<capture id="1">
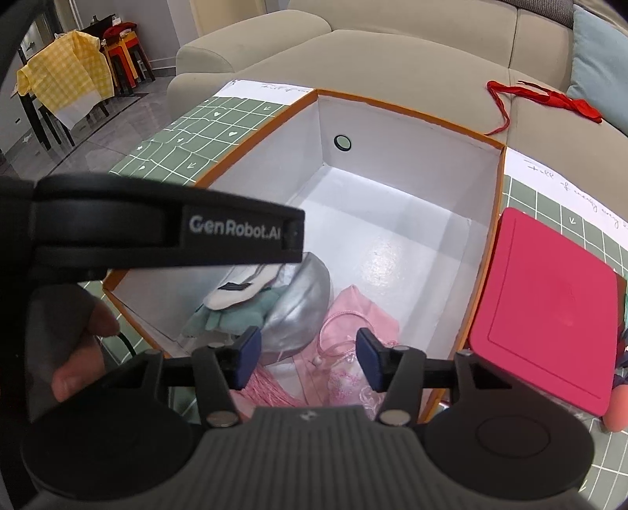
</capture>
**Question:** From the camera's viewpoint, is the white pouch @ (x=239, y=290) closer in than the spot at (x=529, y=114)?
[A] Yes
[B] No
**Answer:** A

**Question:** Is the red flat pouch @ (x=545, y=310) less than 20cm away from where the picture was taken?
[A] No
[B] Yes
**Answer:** B

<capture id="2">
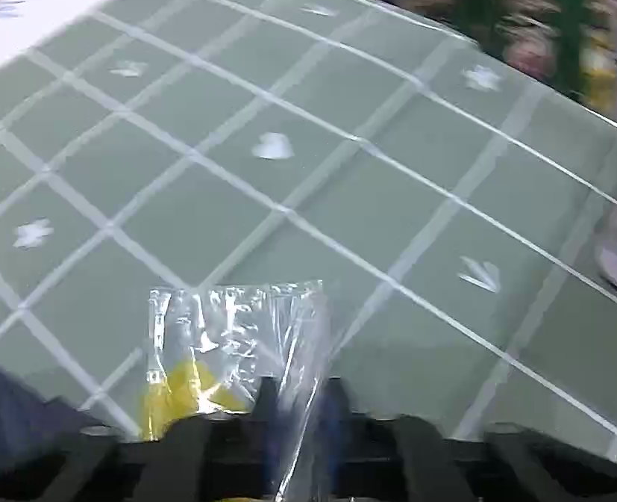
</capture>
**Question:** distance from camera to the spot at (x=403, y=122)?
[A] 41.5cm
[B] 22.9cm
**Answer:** B

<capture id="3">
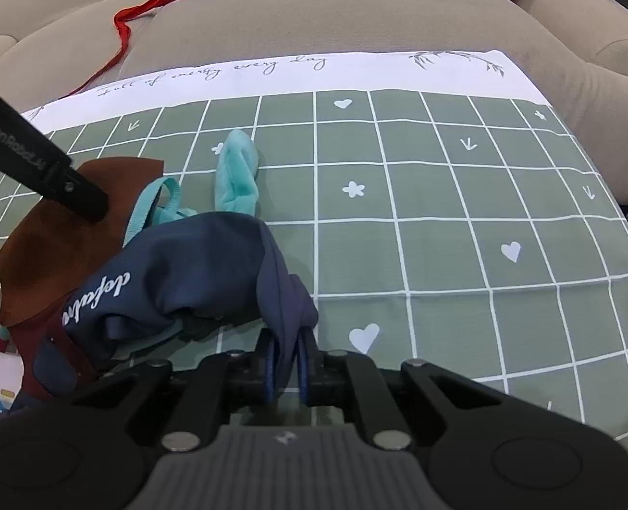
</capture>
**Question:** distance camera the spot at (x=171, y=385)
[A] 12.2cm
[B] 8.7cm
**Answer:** B

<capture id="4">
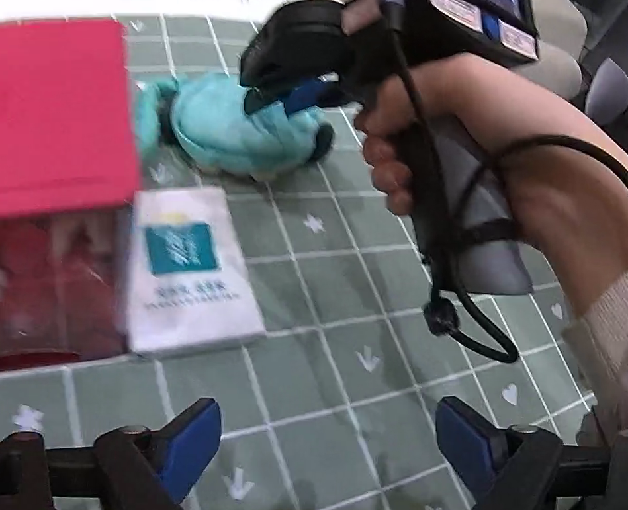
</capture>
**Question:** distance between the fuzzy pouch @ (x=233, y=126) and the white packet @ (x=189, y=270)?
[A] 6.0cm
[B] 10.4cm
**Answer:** B

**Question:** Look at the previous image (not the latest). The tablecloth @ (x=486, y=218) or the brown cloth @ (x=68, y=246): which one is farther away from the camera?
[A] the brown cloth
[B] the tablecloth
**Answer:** B

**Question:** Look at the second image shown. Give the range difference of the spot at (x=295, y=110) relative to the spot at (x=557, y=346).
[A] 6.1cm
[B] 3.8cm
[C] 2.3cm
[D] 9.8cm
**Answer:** A

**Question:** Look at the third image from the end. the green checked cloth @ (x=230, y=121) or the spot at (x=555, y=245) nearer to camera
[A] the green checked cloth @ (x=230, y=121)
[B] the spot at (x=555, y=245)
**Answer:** B

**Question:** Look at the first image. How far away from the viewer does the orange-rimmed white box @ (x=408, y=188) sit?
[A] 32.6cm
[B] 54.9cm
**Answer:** A

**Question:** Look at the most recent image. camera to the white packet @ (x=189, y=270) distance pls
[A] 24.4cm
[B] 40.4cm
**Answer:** A

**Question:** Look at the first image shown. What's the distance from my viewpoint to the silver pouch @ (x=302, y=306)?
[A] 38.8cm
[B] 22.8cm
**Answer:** B

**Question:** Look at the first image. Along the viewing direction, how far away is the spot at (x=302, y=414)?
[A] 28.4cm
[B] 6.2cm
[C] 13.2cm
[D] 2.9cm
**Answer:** B

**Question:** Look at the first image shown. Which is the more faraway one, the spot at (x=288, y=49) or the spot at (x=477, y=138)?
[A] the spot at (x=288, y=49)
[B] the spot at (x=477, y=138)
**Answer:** A

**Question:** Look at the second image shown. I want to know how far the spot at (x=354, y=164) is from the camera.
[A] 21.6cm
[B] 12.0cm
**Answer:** A

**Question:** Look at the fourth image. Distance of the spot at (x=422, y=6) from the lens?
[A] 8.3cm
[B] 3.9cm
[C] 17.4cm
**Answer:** C

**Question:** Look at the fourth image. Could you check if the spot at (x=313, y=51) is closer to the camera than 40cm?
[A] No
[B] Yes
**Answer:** B

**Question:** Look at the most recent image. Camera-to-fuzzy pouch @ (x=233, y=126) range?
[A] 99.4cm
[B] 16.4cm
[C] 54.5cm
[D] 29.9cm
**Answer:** D

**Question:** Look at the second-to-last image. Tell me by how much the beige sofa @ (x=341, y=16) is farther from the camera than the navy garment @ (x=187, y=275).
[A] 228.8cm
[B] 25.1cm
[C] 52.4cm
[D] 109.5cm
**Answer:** B

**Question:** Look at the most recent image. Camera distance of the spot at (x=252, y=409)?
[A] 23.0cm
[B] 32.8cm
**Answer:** A

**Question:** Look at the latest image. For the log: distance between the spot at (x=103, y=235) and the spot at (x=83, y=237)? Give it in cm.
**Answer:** 0.7cm

